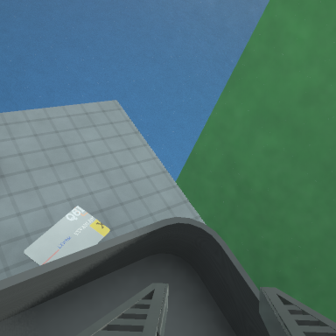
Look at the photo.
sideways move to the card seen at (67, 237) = 15cm to the left.
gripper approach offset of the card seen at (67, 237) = 27cm.
